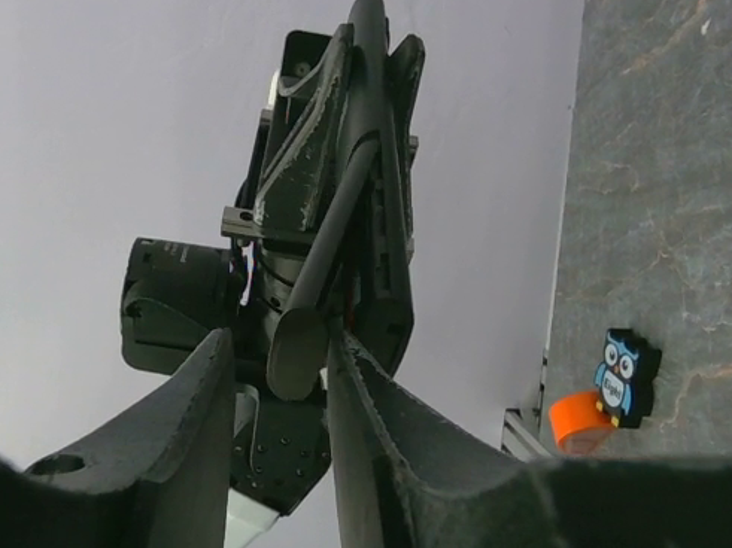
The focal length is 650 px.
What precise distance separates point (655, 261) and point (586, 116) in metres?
0.177

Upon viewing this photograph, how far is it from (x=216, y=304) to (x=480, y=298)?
487 millimetres

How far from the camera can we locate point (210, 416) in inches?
3.79

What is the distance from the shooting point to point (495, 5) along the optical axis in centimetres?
71.4

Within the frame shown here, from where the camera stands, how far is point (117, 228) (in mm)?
681

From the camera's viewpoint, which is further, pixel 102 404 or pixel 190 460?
pixel 102 404

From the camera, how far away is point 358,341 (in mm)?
145

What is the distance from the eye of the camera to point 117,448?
7.7 centimetres

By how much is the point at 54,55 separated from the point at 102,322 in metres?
0.292

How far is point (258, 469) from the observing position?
1.144 feet

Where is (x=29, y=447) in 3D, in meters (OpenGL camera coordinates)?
(-0.389, -0.201, -0.703)

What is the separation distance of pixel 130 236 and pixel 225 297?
1.341 feet

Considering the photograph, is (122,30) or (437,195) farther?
(437,195)

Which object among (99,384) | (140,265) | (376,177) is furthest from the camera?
(99,384)

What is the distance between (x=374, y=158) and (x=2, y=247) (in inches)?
24.86

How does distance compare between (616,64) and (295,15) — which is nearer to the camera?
(616,64)

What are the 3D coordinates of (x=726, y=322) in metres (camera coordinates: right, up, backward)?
(0.231, -0.031, -0.445)

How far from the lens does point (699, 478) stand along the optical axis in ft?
0.120

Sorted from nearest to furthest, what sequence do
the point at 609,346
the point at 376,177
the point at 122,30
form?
the point at 376,177
the point at 609,346
the point at 122,30

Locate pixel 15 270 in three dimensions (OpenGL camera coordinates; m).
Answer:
(-0.386, 0.004, -0.669)

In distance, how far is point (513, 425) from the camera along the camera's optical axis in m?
0.770

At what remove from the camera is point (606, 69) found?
604mm

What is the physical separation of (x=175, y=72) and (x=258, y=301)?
1.423 ft
